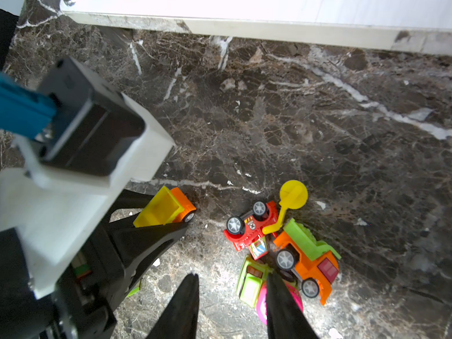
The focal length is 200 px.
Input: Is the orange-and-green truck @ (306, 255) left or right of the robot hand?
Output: right
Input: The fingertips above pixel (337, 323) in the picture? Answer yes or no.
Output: yes
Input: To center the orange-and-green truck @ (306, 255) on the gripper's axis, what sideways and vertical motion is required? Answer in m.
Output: 0.053 metres right, 0.022 metres down
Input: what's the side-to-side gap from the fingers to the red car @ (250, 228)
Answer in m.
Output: 0.015 metres right
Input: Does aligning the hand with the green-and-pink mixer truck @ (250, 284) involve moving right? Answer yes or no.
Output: yes
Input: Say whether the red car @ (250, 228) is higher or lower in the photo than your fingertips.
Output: higher
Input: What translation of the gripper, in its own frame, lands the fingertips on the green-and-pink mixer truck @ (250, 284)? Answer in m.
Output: 0.015 metres right, 0.045 metres down, 0.030 metres forward
